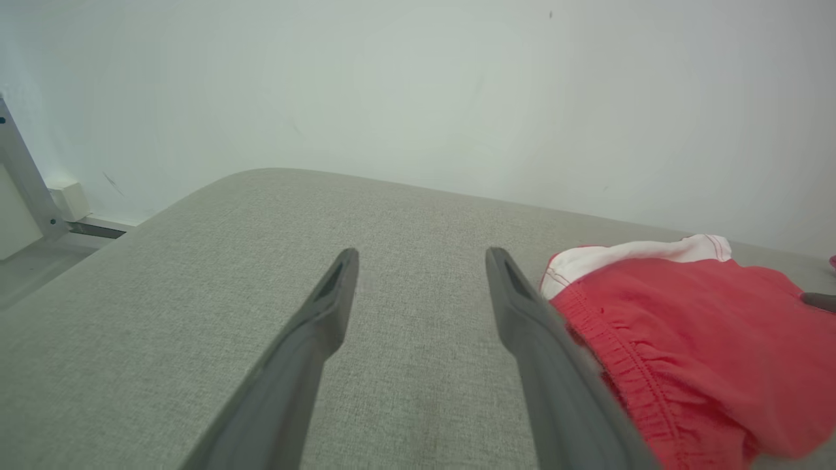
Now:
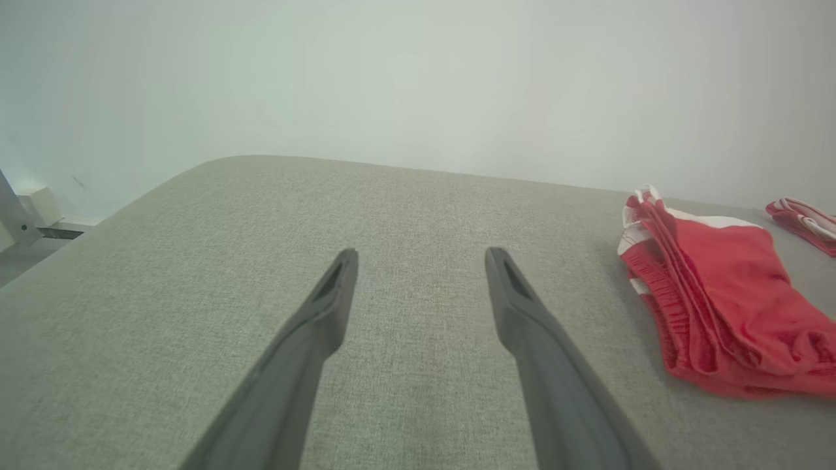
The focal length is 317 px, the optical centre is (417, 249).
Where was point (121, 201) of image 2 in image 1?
[149, 201]
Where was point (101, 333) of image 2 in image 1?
[113, 377]
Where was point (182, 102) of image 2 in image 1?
[217, 108]
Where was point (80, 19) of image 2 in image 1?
[122, 19]
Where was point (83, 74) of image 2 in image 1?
[121, 74]
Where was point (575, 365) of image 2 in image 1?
on the gripper
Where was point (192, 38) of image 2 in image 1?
[231, 44]
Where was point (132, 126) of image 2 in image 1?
[166, 129]
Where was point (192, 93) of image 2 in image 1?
[228, 99]
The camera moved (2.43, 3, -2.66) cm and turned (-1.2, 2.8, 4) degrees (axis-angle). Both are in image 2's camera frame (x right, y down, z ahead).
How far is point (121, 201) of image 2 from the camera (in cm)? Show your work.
Match in image 1: (149, 201)
Lens distortion: too large to triangulate
Depth ≈ 68.1 cm
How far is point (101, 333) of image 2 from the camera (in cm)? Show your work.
Match in image 1: (113, 377)
Lens distortion: too large to triangulate
Depth ≈ 19.7 cm
